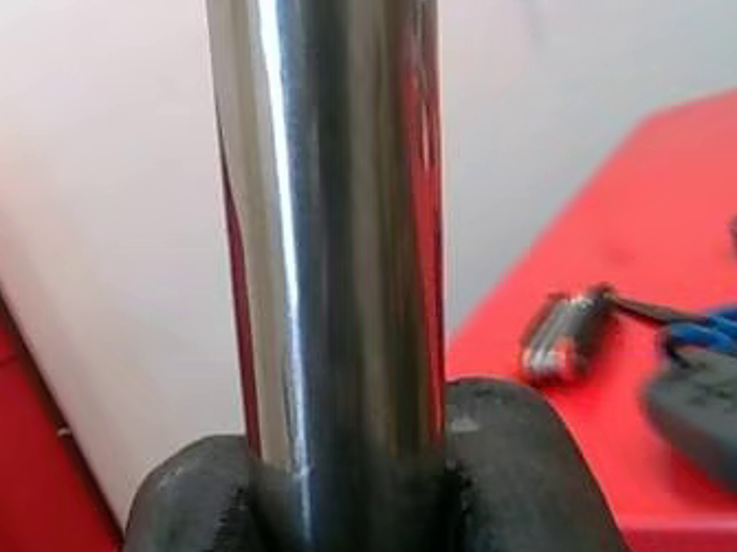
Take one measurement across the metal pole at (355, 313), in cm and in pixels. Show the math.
Physical size ~ 1.7 cm
Opposite edges: (238, 318), (438, 311)
Apparent size = sqrt((438 - 238)**2 + (318 - 311)**2) = 200 px
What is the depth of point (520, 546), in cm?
6.9
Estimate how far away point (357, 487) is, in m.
0.075
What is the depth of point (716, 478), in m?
0.354
